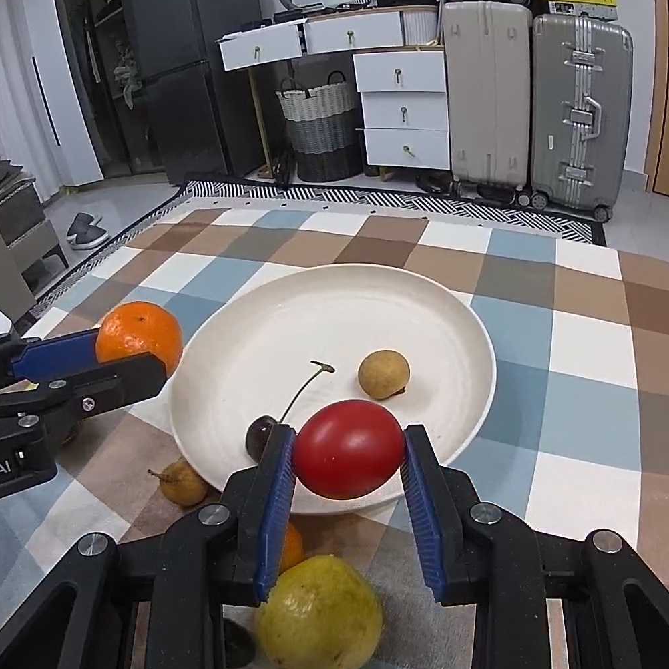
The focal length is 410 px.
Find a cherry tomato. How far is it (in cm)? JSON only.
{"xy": [352, 447], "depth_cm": 10.7}
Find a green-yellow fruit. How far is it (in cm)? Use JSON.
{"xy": [318, 624], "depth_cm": 13.5}
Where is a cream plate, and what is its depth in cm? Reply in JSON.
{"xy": [244, 365], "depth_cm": 31.9}
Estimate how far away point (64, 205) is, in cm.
278.5
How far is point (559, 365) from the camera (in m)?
0.285
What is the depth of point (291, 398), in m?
0.297
